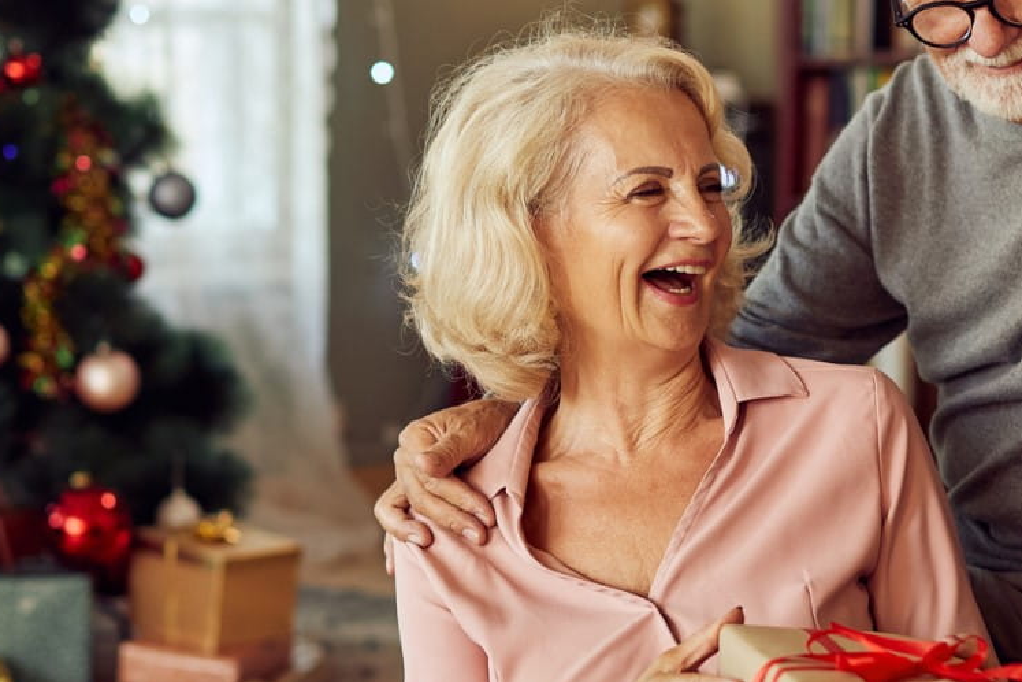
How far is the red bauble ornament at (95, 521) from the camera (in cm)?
363.1
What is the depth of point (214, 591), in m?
3.607
